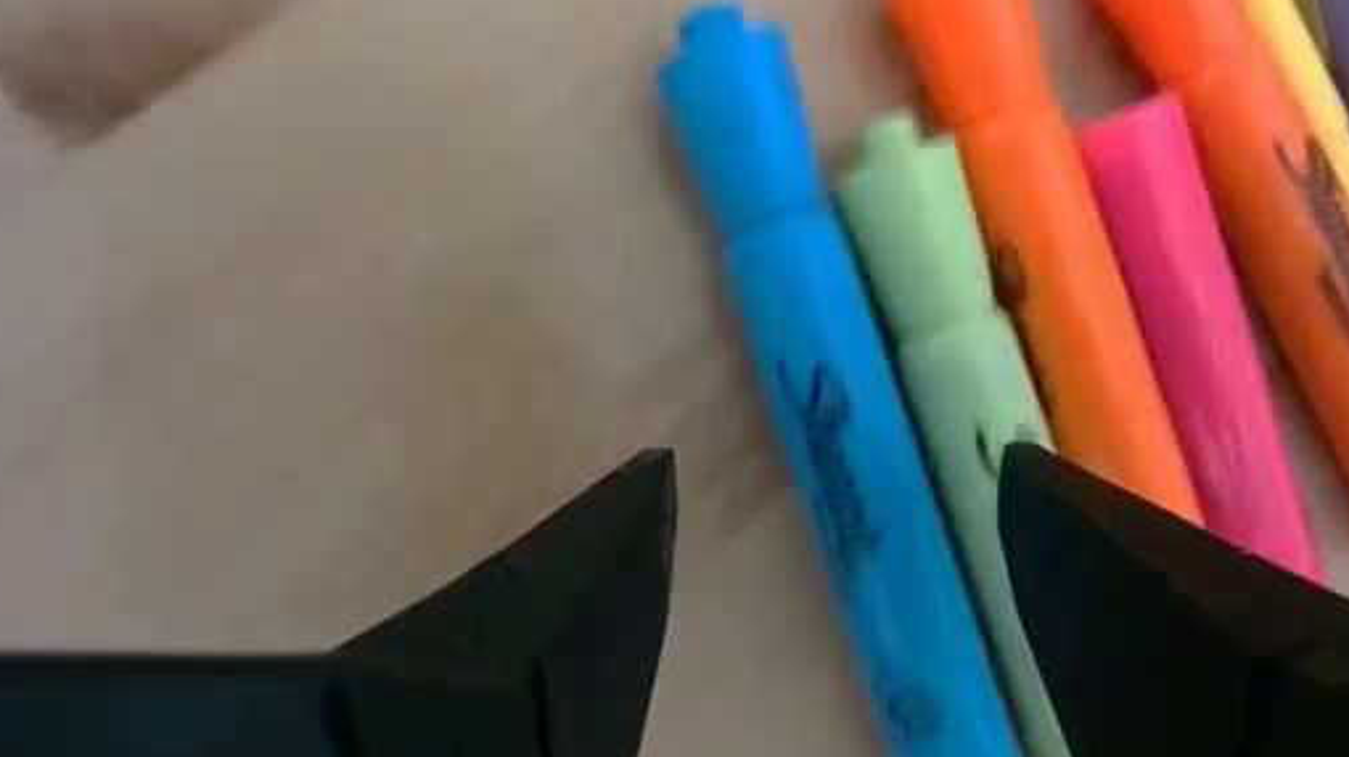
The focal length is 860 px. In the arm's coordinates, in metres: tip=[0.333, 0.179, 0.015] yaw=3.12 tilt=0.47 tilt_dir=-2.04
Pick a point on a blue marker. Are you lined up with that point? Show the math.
Blue marker: pixel (821, 424)
Where the gripper would land: (798, 467)
Error right in the image ≈ 0.002 m
Error up in the image ≈ 0.007 m
Image right, in the arm's axes = (cos(yaw), sin(yaw)) = (cos(3.12), sin(3.12)) = (-1.000, 0.022)
Image up, in the arm's axes = (-sin(yaw), cos(yaw)) = (-0.022, -1.000)
Move = error right × image right + error up × image up = 0.002 × (-1.000, 0.022) + 0.007 × (-0.022, -1.000) = (-0.002, -0.007) m
Goal = tip + move = (0.333, 0.179) + (-0.002, -0.007) = (0.331, 0.172) m
Distance to move = √((-0.002)² + (-0.007)²) = 0.007 m
Lined up (within 0.02 m)? 0.007 < 0.02, so yes
